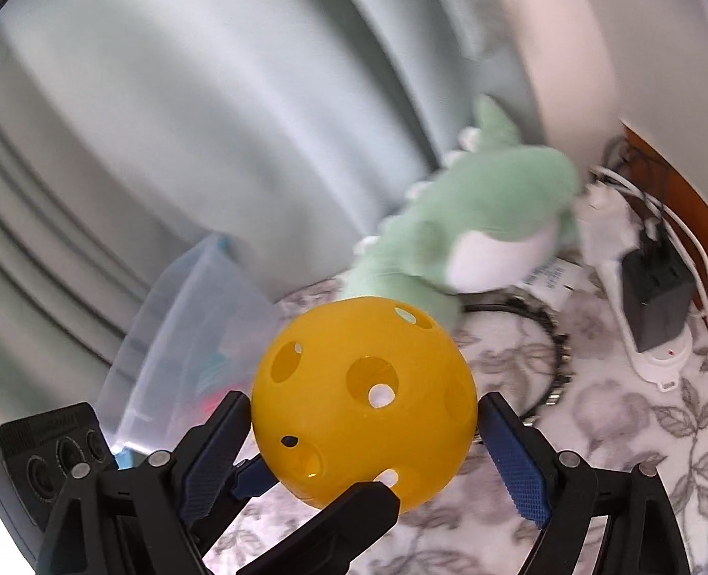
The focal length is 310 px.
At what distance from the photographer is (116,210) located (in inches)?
13.83

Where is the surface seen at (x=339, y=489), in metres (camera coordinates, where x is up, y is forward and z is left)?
(-0.060, 0.079, 0.005)

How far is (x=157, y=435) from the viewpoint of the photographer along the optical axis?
9.70 inches

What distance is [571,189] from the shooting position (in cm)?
14.0

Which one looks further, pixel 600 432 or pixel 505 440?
pixel 600 432

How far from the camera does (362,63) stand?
0.654 ft

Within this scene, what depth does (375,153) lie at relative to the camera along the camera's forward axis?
264 mm

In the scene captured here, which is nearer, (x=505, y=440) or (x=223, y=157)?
(x=505, y=440)

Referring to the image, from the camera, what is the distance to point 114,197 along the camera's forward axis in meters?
0.334

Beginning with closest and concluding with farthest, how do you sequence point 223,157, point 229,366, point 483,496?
1. point 483,496
2. point 223,157
3. point 229,366

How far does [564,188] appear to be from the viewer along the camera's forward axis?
0.142 metres

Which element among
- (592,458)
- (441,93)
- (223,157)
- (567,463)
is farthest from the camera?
(223,157)

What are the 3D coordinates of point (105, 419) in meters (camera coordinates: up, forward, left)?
(-0.188, 0.314, 0.368)

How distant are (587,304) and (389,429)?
0.739ft

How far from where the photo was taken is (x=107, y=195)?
0.326m

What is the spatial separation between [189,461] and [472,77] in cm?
30.8

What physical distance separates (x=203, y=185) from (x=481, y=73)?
0.308m

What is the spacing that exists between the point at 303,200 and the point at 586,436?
1.142 ft

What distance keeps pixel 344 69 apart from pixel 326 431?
24.2 cm

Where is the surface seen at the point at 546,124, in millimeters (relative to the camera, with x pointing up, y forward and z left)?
(174, 246, -200)

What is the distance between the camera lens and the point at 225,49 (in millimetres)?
185

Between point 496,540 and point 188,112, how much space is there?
440 millimetres
